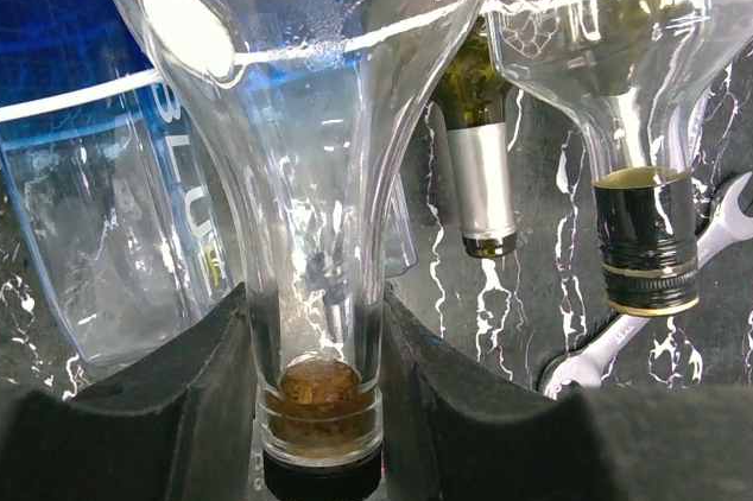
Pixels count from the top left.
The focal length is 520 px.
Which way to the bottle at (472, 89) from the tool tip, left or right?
I'm going with right.

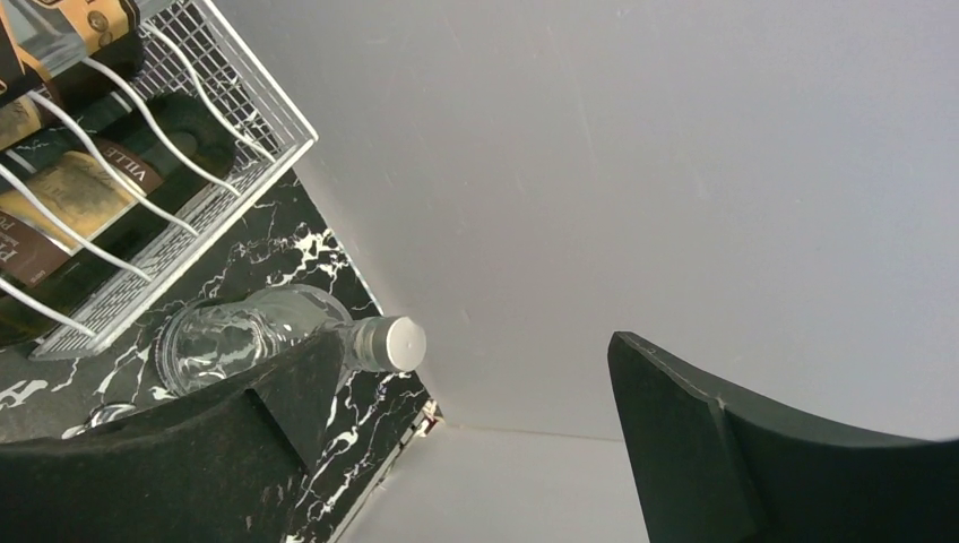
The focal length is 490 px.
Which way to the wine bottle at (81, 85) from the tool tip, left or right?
I'm going with left.

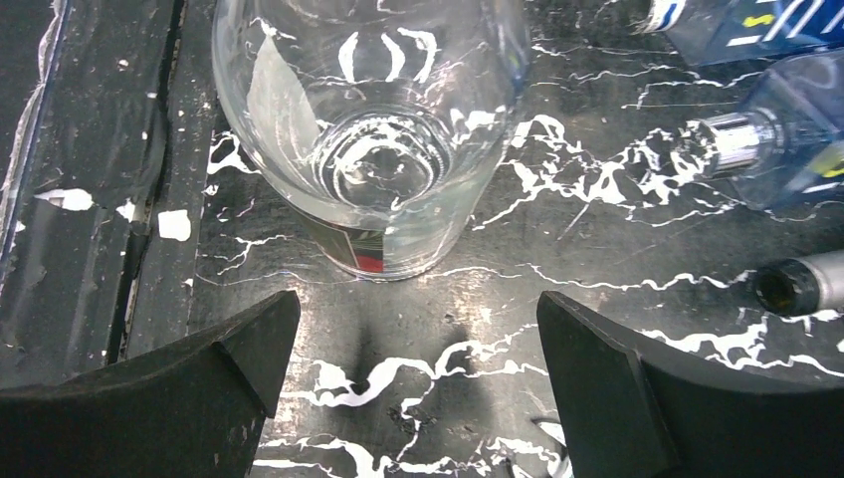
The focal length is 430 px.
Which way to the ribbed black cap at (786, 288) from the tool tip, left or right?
I'm going with right.

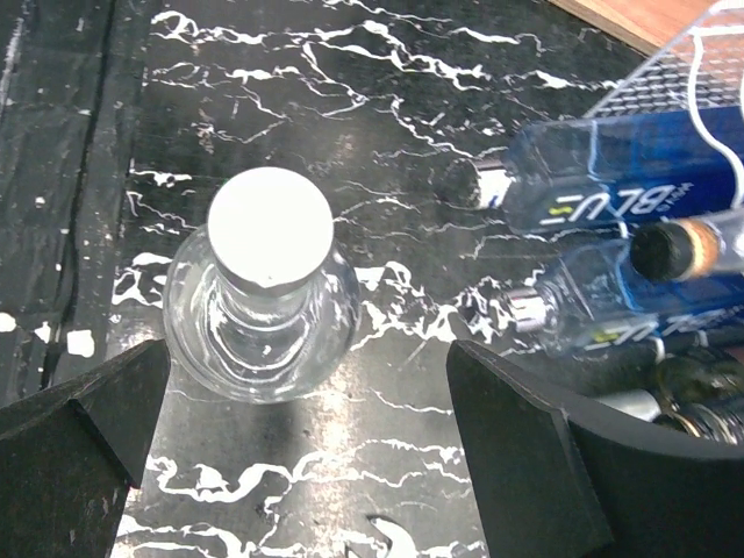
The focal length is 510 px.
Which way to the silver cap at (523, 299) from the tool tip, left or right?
I'm going with right.

